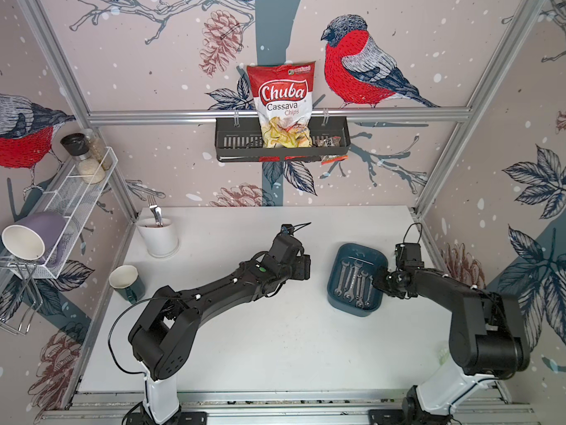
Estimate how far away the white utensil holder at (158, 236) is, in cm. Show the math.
Edges: (153, 217), (163, 255)
Actual size ≈ 14.2 cm
Size in pixels = √((163 - 153)² + (255 - 217)²) = 39 px
Focal length ≈ 300 px
Depth = focal length × actual size / size in pixels = 300 × 14.2 / 39 = 109.2 cm
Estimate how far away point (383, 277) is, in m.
0.90
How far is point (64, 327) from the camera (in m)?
0.87
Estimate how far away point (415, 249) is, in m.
0.79
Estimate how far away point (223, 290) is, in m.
0.56
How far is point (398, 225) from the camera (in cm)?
119.2
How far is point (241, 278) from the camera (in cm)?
62.0
